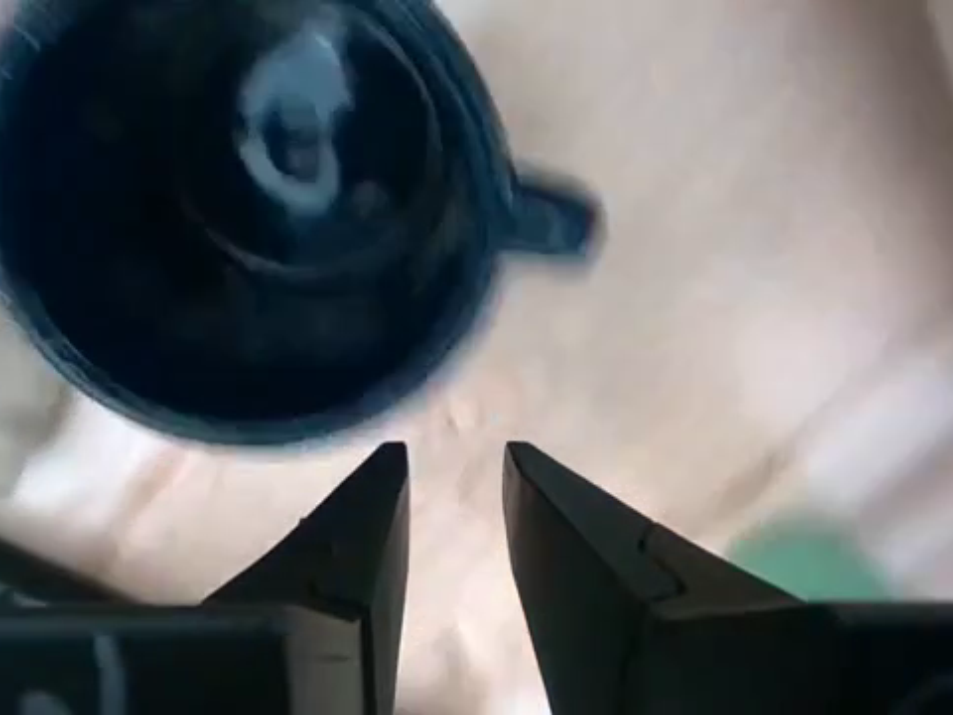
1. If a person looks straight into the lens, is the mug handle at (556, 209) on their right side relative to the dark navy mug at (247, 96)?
no
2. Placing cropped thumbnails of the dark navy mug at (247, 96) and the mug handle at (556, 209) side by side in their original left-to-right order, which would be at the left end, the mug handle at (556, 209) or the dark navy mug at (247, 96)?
the dark navy mug
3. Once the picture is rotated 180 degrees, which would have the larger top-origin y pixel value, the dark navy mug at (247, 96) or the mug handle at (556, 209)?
the dark navy mug
